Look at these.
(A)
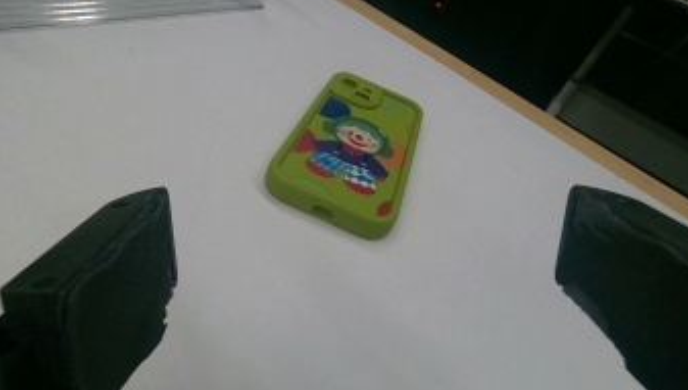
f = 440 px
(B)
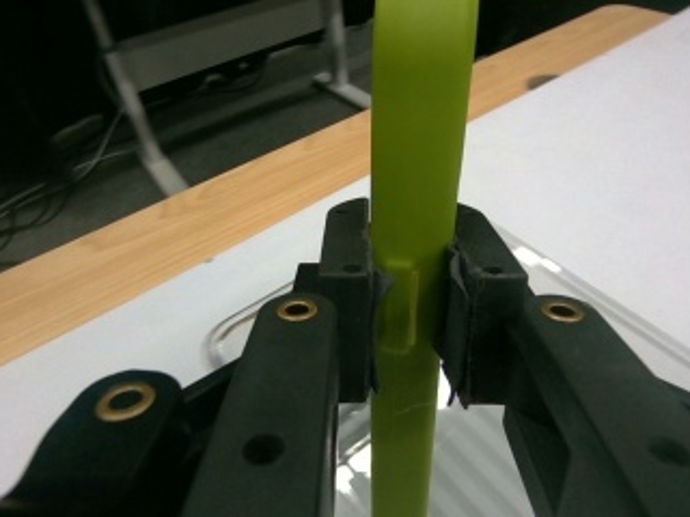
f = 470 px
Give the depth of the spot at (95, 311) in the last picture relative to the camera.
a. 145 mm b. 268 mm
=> b
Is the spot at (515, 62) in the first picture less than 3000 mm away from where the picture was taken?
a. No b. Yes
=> b
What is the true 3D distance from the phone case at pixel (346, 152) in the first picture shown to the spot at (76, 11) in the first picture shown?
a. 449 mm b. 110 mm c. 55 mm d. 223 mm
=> d
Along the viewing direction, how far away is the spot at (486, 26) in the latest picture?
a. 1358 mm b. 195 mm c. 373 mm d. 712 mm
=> a
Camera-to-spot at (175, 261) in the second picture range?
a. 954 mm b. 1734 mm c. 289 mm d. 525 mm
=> c
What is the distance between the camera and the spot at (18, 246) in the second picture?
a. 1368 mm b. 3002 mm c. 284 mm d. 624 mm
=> a
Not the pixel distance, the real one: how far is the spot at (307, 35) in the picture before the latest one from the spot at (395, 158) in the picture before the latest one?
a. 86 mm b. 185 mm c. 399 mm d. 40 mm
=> b
